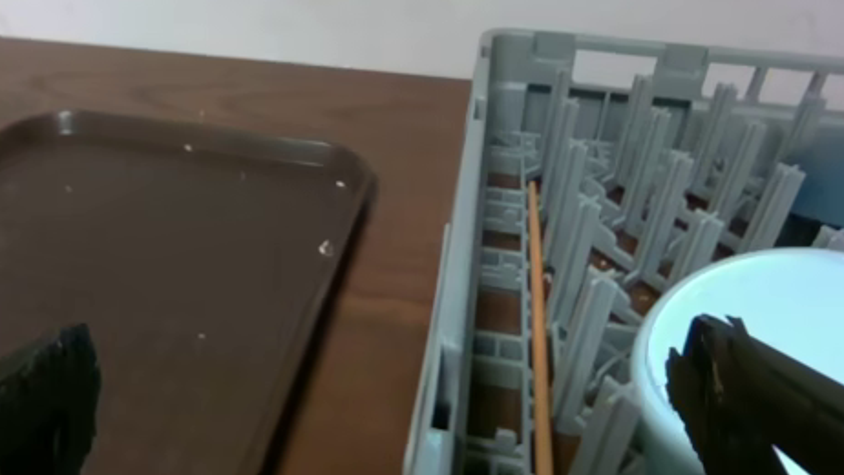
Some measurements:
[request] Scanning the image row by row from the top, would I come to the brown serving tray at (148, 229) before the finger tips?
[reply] yes
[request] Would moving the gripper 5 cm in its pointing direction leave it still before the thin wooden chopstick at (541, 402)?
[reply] yes
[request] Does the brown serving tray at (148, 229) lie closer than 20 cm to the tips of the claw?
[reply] no
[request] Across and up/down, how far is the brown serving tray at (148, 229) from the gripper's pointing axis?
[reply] left 15.2 cm, then down 13.5 cm
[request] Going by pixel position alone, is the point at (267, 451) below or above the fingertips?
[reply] below
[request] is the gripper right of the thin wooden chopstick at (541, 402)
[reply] no
